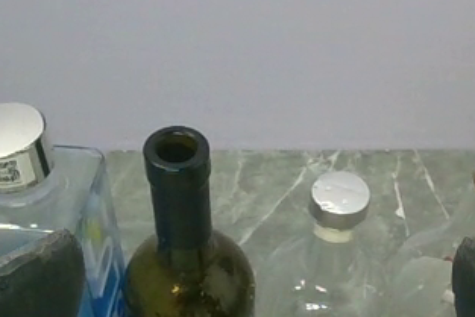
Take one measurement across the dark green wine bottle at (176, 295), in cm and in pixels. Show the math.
True span ≈ 6.9 cm
Edge pixels: (125, 293), (252, 299)
Span in the image = √((252 − 125)² + (299 − 293)²) = 127 px
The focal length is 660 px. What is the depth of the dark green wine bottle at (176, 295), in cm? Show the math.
Depth = focal length × true span / span in the image = 660 × 6.9 / 127 = 35.9 cm
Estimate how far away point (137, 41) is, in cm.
61.7
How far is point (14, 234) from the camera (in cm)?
27.6
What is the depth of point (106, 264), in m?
0.34
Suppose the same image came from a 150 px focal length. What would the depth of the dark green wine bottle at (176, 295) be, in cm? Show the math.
Depth = focal length × true span / span in the image = 150 × 6.9 / 127 = 8.1 cm
